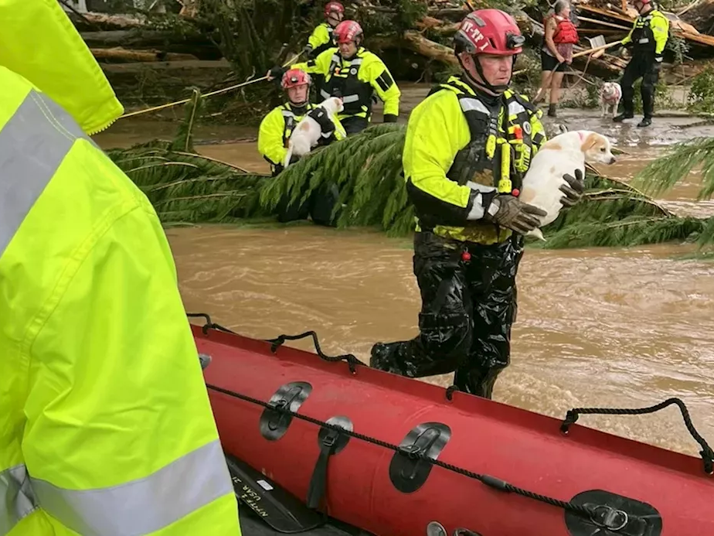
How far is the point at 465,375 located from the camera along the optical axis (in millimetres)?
3932

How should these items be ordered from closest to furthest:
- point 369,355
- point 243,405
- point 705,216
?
point 243,405 → point 369,355 → point 705,216

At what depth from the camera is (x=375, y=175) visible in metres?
6.77

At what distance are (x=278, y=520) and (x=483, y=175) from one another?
1.66 meters

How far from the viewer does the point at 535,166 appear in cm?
354

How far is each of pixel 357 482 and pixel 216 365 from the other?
0.85 meters

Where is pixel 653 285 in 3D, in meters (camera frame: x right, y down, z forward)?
(1.96, 0.12, 5.96)

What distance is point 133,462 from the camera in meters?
1.00

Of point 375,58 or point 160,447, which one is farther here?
point 375,58

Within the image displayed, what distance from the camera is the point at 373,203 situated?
7.06 m

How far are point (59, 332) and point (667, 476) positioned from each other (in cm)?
174

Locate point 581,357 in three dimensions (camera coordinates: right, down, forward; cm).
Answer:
(122, 49, 485)

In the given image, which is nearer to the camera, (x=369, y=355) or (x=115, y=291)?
(x=115, y=291)

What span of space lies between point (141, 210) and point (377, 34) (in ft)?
44.8

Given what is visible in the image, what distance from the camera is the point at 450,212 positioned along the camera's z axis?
3.46 m

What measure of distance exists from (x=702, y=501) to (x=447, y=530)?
2.15ft

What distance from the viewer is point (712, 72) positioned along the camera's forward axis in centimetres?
1420

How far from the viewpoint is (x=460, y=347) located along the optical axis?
12.1 feet

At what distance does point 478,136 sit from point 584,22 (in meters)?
14.2

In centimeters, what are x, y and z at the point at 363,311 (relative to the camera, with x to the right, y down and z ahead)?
(4, 28, 575)

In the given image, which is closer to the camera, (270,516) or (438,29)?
(270,516)

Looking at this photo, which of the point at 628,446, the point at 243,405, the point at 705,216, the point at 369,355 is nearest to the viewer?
the point at 628,446

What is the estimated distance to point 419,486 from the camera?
8.10ft
